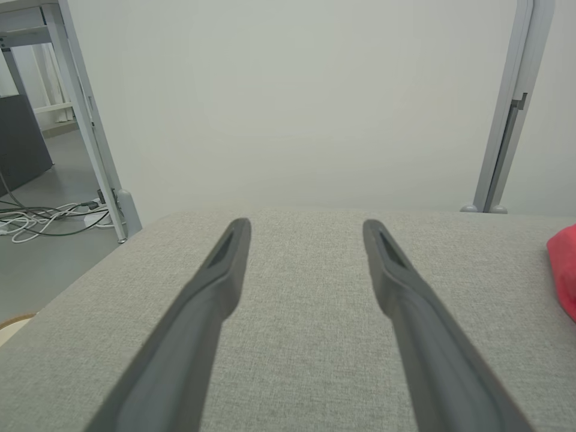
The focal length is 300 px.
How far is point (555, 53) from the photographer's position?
1.633 feet

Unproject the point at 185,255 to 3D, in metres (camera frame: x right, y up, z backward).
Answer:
(-0.124, -0.048, -0.370)

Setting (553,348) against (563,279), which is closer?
(553,348)

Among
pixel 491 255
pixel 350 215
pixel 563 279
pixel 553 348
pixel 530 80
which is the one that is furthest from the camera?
pixel 530 80

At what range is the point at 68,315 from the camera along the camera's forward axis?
30.2 cm

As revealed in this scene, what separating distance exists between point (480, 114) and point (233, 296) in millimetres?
698

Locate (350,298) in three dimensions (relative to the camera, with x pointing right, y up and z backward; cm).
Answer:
(5.8, -7.7, -27.1)

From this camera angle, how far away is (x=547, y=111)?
54.7cm

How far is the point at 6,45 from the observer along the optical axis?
1422mm

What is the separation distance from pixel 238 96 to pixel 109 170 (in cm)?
49.5

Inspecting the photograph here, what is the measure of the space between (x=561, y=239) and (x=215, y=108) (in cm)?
70.5

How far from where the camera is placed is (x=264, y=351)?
233 mm

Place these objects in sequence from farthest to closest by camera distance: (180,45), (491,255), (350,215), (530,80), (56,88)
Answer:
(56,88), (180,45), (530,80), (350,215), (491,255)

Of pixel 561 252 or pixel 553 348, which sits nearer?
pixel 553 348

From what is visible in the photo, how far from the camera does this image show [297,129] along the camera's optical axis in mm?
699

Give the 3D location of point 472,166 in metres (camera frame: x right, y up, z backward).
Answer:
(0.425, 0.114, -0.634)

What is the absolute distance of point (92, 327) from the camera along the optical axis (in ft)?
0.924

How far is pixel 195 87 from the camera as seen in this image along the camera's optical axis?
711mm

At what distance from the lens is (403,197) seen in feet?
2.329

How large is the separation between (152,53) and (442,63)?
64.9 cm

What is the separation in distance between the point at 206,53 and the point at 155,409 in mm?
749

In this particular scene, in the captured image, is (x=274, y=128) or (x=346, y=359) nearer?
(x=346, y=359)

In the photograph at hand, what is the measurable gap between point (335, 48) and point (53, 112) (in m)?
3.323
